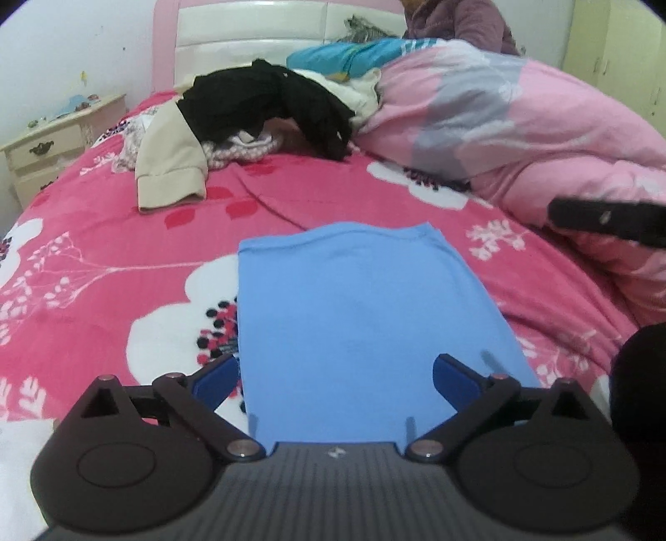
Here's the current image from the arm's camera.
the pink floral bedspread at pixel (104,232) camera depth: 33.8cm
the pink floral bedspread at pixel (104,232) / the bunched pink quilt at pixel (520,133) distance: 60.2cm
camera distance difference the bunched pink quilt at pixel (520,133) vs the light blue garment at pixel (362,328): 9.1cm
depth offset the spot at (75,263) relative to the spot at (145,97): -72.9cm
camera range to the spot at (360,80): 56.9cm
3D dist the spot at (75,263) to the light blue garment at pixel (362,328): 35.4cm
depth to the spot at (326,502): 4.5cm
